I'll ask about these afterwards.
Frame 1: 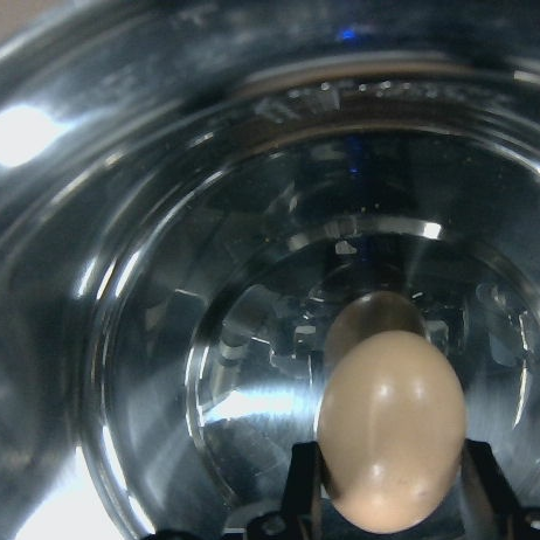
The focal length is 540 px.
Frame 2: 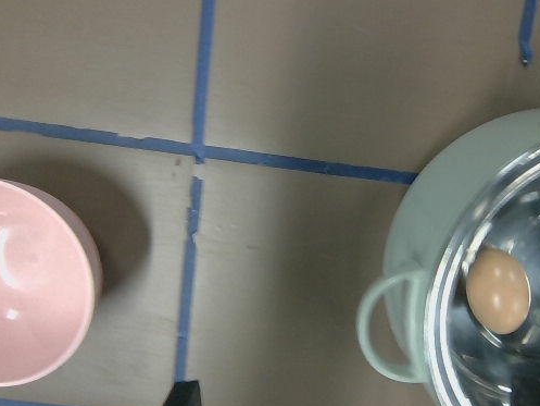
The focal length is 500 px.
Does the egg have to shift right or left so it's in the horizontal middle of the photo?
left
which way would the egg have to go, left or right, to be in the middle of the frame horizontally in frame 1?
left
